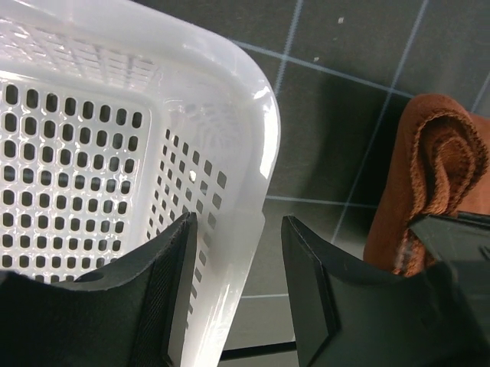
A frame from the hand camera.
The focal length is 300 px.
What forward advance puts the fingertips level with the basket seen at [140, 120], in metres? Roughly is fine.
0.07 metres
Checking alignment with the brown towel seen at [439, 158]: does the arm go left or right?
right
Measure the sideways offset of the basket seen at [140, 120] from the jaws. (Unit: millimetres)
62 millimetres left
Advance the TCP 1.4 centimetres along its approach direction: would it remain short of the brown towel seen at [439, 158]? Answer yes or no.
yes
